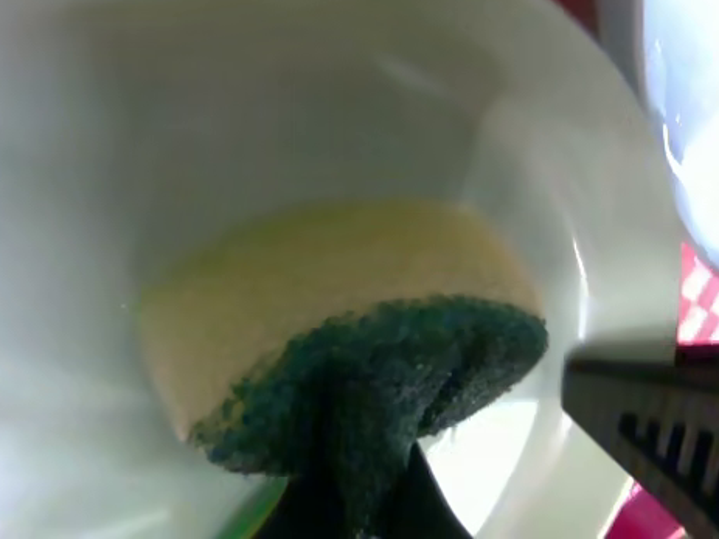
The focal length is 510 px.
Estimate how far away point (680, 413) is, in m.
0.101
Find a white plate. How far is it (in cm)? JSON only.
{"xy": [107, 114], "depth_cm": 6.4}
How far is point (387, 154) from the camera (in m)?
0.086
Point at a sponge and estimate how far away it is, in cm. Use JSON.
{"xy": [342, 330], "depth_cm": 7.5}
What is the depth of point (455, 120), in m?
0.087
